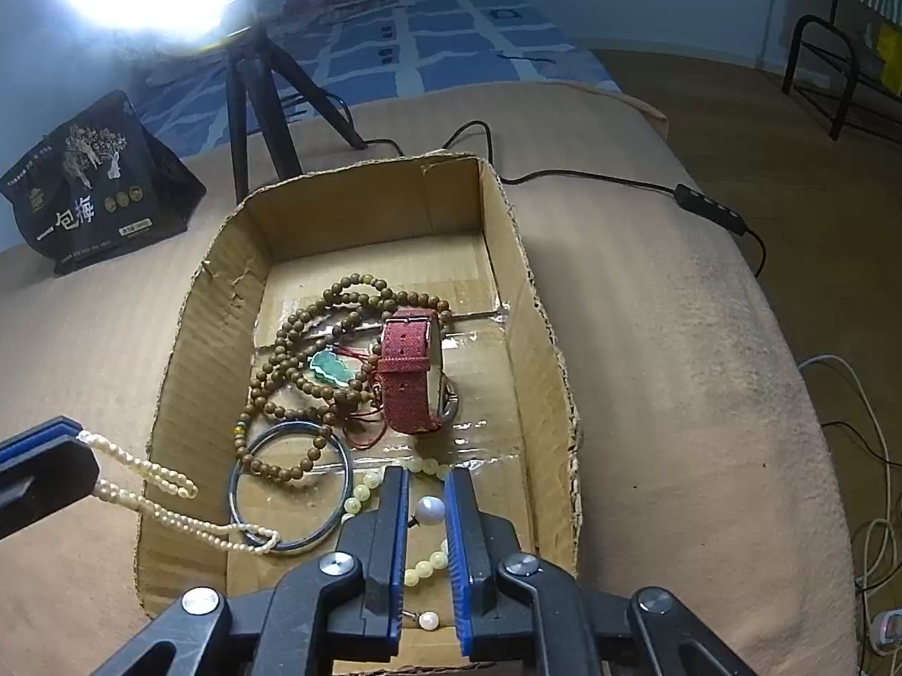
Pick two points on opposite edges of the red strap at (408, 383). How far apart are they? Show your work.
Actual size ≈ 5.4 cm
Edge pixels: (405, 308), (410, 432)
Size in pixels = √((410 − 405)² + (432 − 308)²) = 124 px
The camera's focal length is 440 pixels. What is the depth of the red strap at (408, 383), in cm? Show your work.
Depth = focal length × actual size ÷ size in pixels = 440 × 5.4 ÷ 124 = 19.2 cm
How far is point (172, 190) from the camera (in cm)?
35.1
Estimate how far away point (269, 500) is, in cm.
21.1
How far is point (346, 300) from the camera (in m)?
0.257
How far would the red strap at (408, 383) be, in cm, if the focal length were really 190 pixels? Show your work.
Depth = focal length × actual size ÷ size in pixels = 190 × 5.4 ÷ 124 = 8.3 cm
